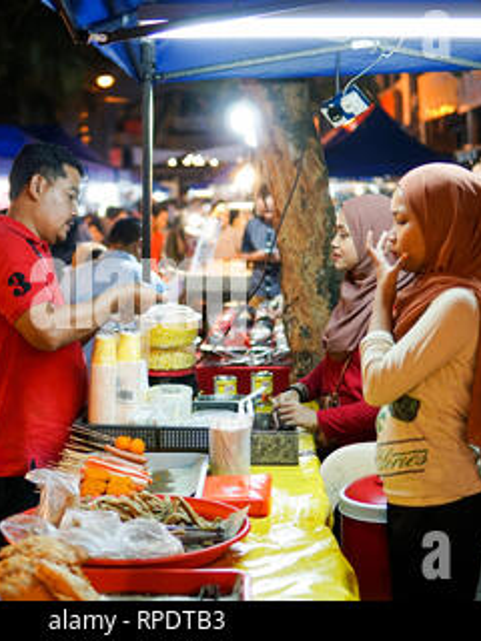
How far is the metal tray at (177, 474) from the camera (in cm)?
334.0
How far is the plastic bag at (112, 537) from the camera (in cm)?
244.9
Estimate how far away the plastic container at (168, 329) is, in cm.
414.8
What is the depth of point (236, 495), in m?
3.012
